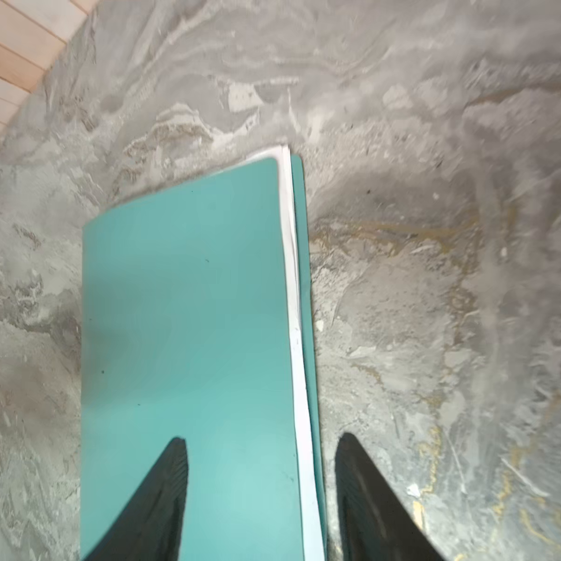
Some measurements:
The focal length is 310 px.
right shift needed to reach the white paper files at (x=295, y=316)?
Yes.
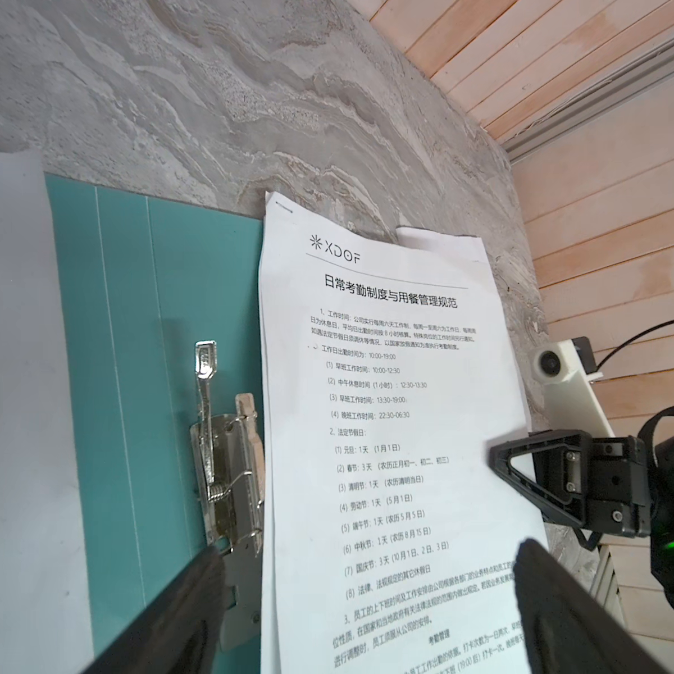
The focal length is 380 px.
right shift needed to reach the files at (x=395, y=467)?
Yes.
